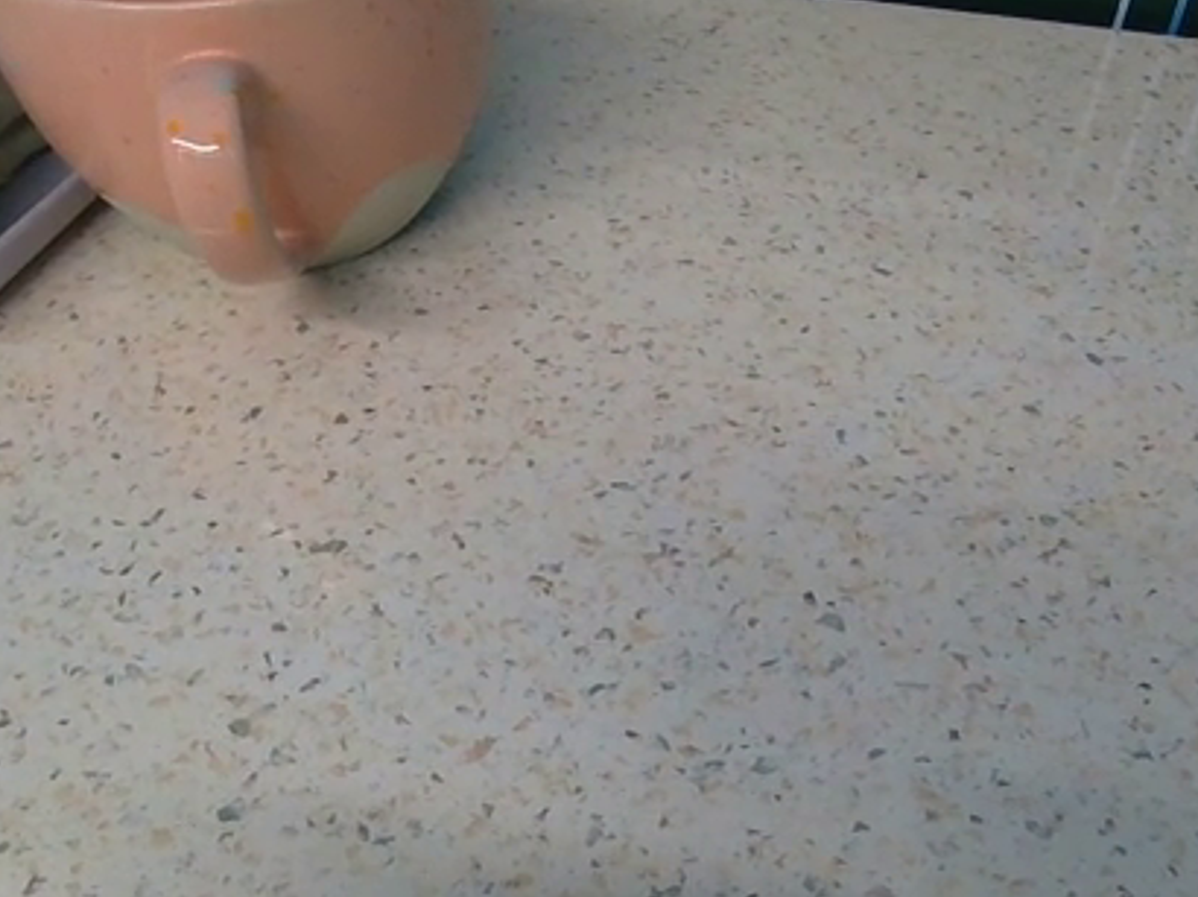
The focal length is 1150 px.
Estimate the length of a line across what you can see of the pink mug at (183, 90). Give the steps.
Physical size ≈ 10.1 cm
Edges: (16, 90), (483, 90)
Size in the image = 483 - 16 = 467 px
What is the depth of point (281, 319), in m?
0.277
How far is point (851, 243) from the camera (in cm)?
30.0
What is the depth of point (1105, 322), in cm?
28.0
